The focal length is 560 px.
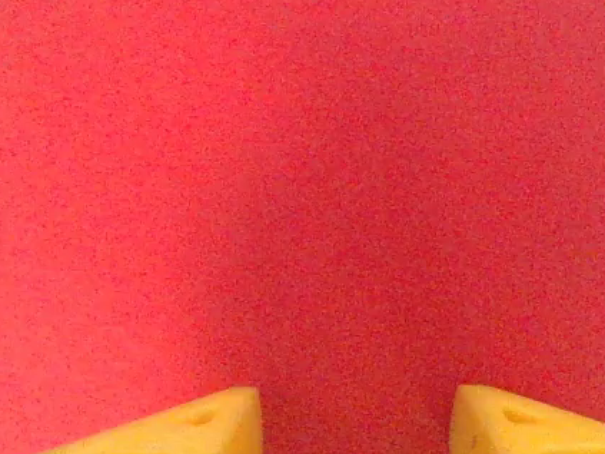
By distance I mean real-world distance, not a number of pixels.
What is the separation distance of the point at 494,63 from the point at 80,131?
0.07 m

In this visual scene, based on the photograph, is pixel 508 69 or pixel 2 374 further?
pixel 2 374

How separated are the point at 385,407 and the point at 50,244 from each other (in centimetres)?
6.5

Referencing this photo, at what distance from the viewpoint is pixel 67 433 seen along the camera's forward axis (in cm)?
10.7

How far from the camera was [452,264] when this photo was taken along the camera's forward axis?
8.9 centimetres

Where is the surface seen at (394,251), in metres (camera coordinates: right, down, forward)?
(0.015, 0.004, 0.091)

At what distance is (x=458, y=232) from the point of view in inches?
3.47

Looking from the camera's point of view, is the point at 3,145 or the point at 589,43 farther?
the point at 3,145

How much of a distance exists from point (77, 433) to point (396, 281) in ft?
0.21

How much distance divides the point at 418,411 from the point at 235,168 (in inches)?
1.98

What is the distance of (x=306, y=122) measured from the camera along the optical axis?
92mm

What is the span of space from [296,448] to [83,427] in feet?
0.13

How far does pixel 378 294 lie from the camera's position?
92 millimetres

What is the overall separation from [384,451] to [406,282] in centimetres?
2.9

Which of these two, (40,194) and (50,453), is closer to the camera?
(50,453)

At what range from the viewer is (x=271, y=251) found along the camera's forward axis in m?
0.10

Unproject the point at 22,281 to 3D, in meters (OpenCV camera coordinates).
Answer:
(-0.050, 0.010, 0.106)

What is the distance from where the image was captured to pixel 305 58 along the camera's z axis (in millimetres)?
91

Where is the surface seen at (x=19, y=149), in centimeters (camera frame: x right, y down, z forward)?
(-5.0, -1.4, 10.4)

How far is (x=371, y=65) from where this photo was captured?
0.291ft

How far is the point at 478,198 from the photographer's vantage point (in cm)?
8.7
